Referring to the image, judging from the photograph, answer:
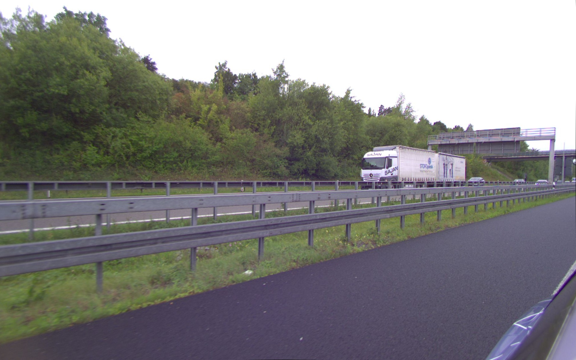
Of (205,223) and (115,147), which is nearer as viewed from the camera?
(205,223)

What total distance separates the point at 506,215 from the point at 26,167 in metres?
27.5

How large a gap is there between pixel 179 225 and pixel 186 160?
19804mm

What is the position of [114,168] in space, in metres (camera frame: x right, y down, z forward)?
(-13.18, -0.61, 23.12)

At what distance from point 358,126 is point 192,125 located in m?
25.1

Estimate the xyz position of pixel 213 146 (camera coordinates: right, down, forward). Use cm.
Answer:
(-687, -279, 2879)

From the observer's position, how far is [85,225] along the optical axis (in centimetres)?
736

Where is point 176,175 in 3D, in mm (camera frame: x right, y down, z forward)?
(-9200, -75, 25403)

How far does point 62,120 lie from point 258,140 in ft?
56.8

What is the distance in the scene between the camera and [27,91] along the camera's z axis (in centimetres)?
1938

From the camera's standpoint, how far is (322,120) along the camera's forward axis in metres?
36.5

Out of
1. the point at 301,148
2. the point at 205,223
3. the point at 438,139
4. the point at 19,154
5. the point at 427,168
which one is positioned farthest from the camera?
the point at 438,139

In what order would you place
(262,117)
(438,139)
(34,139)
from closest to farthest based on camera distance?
(34,139) < (262,117) < (438,139)

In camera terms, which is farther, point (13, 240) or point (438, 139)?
point (438, 139)

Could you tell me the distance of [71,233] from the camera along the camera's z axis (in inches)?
247

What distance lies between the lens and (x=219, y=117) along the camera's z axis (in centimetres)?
3497

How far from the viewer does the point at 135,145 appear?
2399 cm

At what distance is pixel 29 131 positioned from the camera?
20.1 metres

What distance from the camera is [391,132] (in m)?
47.4

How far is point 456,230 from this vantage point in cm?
839

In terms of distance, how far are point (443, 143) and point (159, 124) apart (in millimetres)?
44709

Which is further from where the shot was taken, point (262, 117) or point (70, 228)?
point (262, 117)

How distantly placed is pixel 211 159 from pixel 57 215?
24751mm
